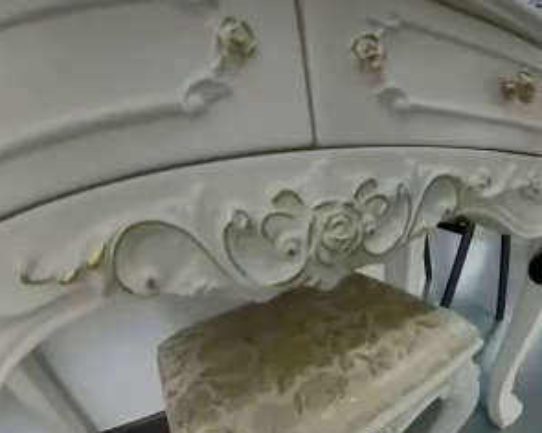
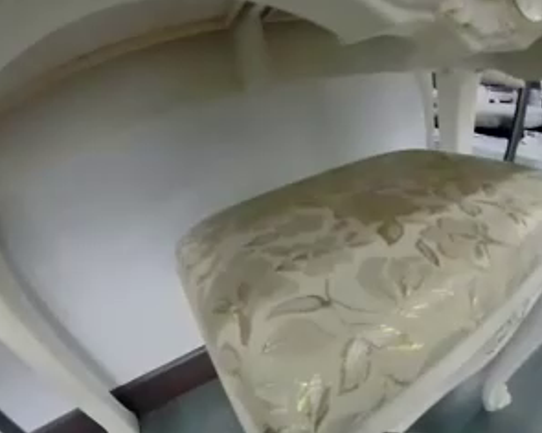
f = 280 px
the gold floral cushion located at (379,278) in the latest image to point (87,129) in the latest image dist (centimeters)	47.5
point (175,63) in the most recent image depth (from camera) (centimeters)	44.1
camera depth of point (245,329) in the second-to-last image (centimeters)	30.1
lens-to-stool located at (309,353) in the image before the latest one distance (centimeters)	23.8
